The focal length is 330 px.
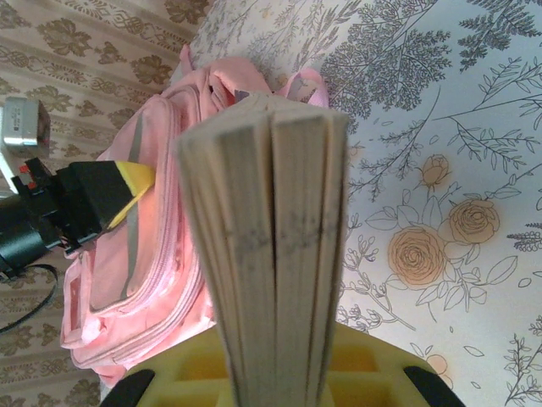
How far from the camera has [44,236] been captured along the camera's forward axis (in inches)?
9.19

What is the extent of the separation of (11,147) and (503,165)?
1.142 ft

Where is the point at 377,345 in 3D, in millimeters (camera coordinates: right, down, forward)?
(22, 31, 71)

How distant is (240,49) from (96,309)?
33.7 cm

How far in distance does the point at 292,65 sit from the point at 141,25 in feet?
1.100

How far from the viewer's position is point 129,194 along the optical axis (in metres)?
0.283

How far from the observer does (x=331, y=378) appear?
60 millimetres

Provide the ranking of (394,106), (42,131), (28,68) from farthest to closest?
(28,68), (42,131), (394,106)

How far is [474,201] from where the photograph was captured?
0.191 metres

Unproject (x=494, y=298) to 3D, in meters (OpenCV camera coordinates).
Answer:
(0.120, 0.052, 0.178)

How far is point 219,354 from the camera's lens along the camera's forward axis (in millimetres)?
69

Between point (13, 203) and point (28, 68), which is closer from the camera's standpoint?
point (13, 203)

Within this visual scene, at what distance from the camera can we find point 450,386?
19.0 cm

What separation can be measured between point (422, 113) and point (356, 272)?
12.2cm

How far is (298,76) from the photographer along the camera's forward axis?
31.1 cm

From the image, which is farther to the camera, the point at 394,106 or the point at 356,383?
the point at 394,106

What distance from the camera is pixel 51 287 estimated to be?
2.580 ft
